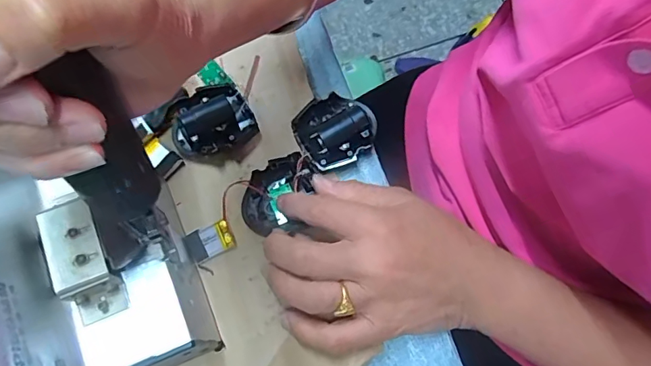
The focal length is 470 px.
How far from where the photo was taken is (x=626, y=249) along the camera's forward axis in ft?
0.722

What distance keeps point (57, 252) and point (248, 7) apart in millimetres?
151

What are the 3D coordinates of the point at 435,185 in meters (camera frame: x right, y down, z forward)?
(0.098, 0.002, 0.420)

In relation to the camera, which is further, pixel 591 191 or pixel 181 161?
pixel 181 161

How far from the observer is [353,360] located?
0.289m

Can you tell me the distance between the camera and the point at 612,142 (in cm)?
21.0

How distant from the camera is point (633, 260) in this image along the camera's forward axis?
0.722ft

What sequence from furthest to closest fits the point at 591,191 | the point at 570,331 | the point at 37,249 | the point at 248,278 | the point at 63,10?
the point at 248,278
the point at 570,331
the point at 37,249
the point at 591,191
the point at 63,10

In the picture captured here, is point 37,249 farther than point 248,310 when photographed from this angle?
No

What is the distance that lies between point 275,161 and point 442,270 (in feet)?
0.447

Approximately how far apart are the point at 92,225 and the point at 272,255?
10.4 cm

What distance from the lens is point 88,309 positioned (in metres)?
0.241

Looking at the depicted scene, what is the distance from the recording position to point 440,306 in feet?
0.959

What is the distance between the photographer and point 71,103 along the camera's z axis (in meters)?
0.155

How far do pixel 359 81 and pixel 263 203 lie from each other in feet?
2.992

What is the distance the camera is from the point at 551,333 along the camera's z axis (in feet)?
0.956

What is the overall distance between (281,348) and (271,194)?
0.344ft

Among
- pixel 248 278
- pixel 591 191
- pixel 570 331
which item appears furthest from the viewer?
pixel 248 278

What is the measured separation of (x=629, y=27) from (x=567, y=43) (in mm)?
25

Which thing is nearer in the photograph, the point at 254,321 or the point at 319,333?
the point at 319,333

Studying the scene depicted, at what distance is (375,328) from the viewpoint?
0.285 meters

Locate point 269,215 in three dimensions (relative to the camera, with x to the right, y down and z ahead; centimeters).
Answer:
(-3.9, 2.3, 33.5)

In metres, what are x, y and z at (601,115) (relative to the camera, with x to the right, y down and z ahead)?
(0.124, -0.030, 0.213)
